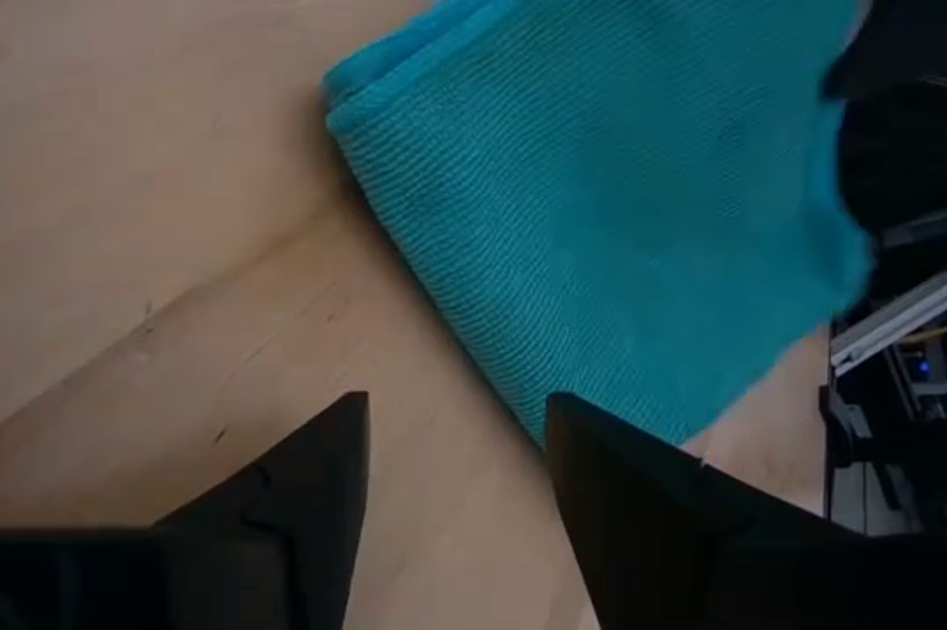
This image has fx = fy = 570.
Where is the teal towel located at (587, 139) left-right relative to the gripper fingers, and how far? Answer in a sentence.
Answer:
The lateral shift required before the jaws line up with the teal towel located at (587, 139) is 3.4 centimeters to the right.
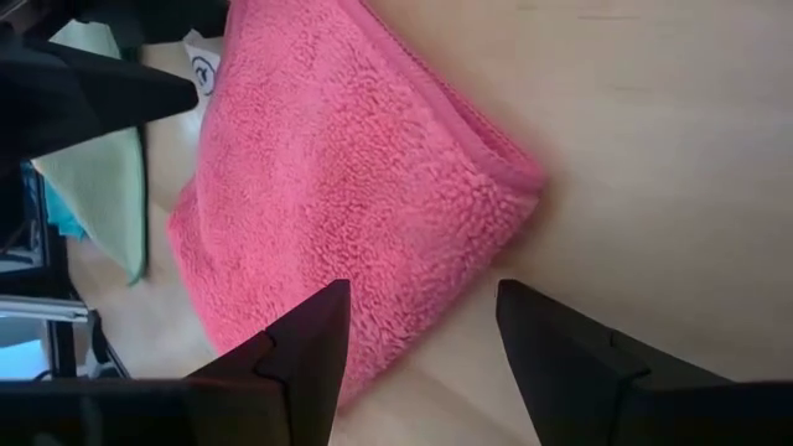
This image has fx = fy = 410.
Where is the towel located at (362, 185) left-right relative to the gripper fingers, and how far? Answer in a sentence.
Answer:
The lateral shift required before the jaws line up with the towel located at (362, 185) is 2.1 centimeters to the left.
